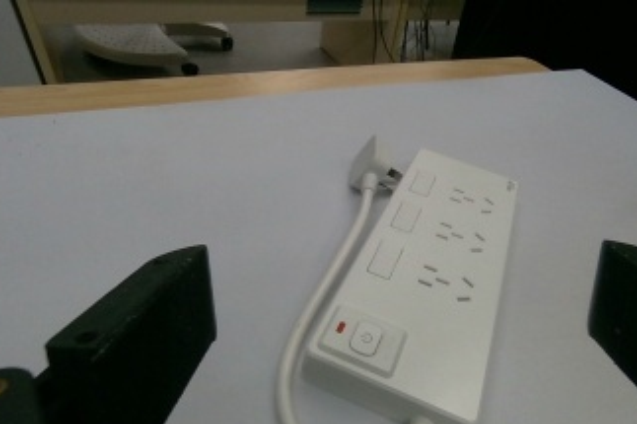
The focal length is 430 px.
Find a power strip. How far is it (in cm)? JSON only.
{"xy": [401, 340], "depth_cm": 21.4}
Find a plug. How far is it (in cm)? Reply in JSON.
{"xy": [373, 162], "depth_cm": 31.6}
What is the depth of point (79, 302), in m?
0.229
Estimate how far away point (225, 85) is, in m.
0.472
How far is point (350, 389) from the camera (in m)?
0.206
